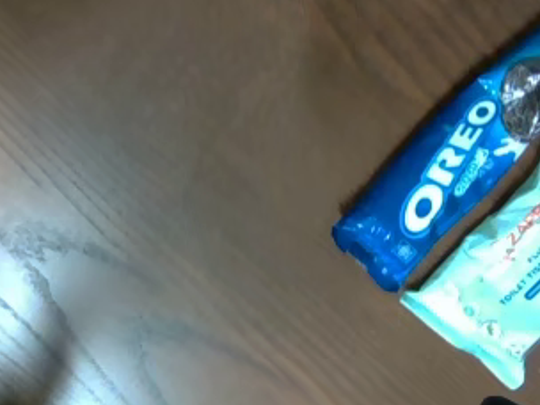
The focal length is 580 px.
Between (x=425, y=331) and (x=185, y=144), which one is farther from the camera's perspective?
(x=425, y=331)

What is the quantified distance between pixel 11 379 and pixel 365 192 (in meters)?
0.260

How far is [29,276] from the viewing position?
0.352 meters

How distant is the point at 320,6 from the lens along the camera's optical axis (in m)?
0.358

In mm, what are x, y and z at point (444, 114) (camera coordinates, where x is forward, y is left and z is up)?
(357, -100, 51)

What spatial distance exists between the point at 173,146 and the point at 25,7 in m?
0.122

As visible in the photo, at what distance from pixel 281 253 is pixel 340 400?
0.108m

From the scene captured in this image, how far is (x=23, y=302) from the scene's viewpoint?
1.158ft

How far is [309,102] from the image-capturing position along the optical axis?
1.191 ft

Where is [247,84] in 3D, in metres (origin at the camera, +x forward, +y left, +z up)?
(0.357, 0.015, 0.072)

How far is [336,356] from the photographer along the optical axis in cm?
38.3

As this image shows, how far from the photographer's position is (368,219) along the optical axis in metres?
0.351

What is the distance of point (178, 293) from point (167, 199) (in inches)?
2.41

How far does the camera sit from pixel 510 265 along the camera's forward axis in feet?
1.158

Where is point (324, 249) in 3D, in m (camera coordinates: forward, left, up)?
(0.374, -0.033, -0.030)

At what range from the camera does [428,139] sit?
355 millimetres

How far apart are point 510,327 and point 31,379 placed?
298mm

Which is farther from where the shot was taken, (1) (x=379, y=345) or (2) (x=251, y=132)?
(1) (x=379, y=345)

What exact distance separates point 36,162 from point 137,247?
0.083m

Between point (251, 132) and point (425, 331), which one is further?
point (425, 331)

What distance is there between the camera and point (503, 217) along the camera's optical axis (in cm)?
36.2
